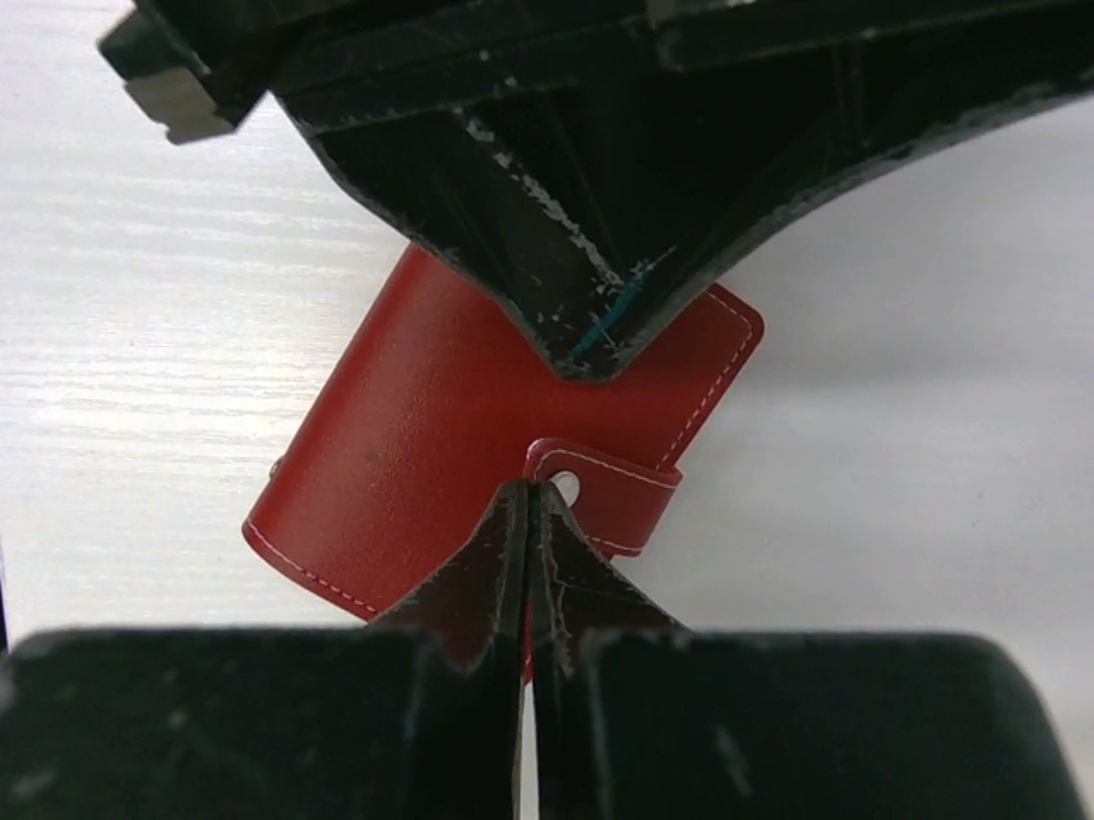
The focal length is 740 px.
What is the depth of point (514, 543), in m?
0.107
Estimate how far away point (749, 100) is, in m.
0.082
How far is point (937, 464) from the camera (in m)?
0.194
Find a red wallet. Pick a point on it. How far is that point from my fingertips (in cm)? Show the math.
Where the fingertips would meet: pixel (527, 495), depth ≈ 15.0 cm
Red wallet: pixel (445, 416), depth ≈ 15.6 cm
Ahead = object depth − fingertip depth = 15.6 − 15.0 = 0.6 cm
Right of the fingertips ≈ -1.7 cm
Down from the fingertips ≈ -1.6 cm
Distance = √(ahead² + right² + down²) = √(0.6² + (-1.7)² + (-1.6)²) = 2.4 cm
